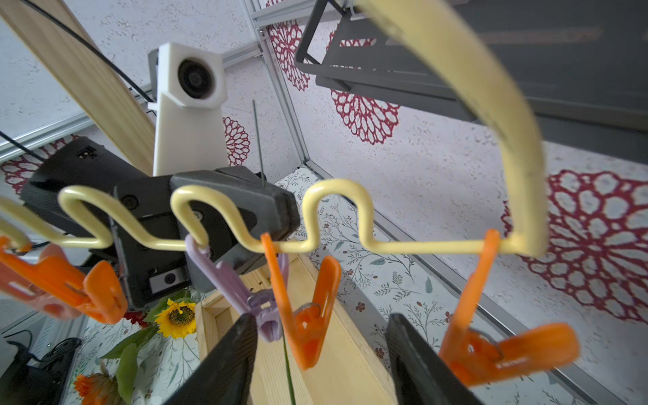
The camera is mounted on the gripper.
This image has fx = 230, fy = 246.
* **end effector lateral offset to the orange clothespin at 302,333:** 9 mm to the left
* **side shift to align with the lilac clothespin at 246,298:** 39 mm to the left
* **the lilac clothespin at 246,298 forward separation from fingertips along the tool axis:** 20 mm
